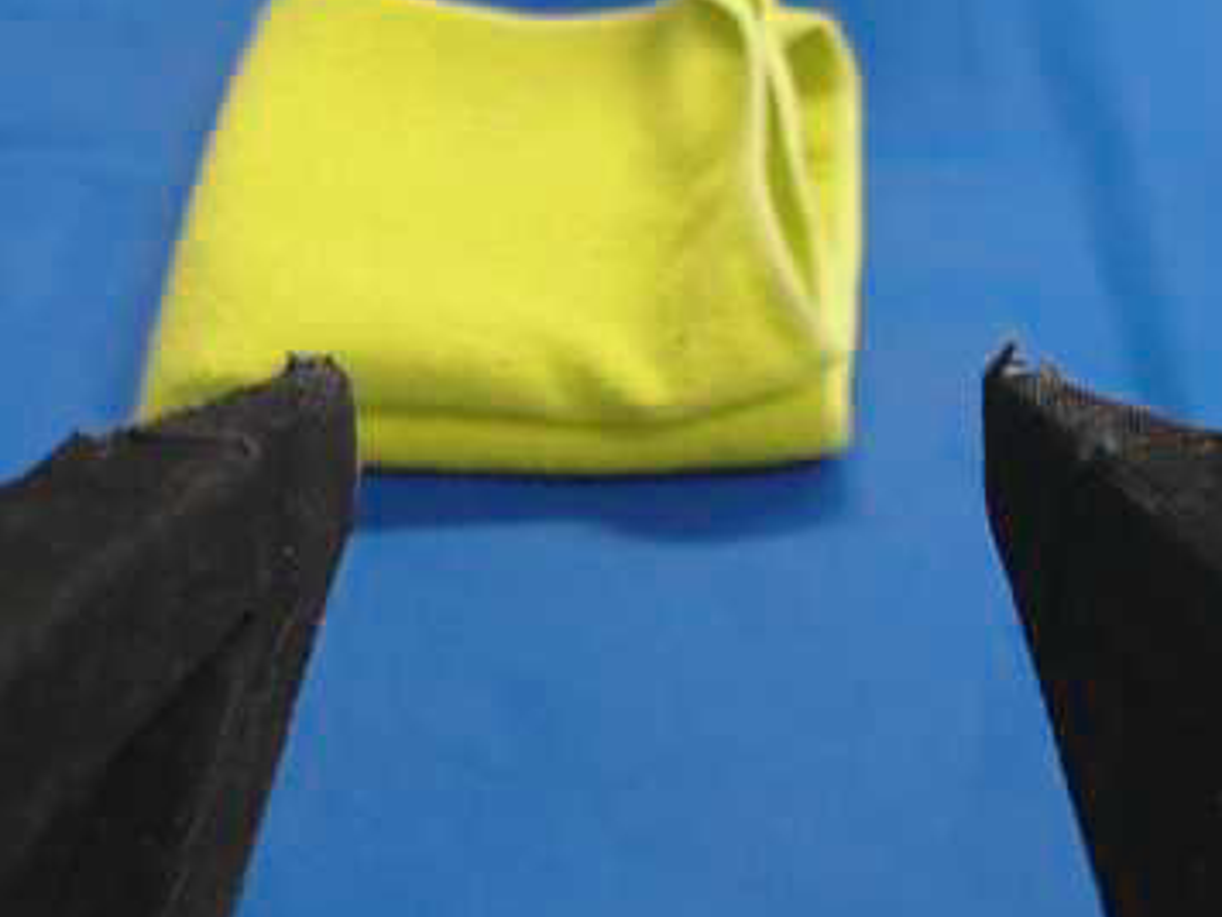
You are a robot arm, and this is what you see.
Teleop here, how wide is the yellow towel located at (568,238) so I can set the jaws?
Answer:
14.5cm
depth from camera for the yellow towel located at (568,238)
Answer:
45.6cm
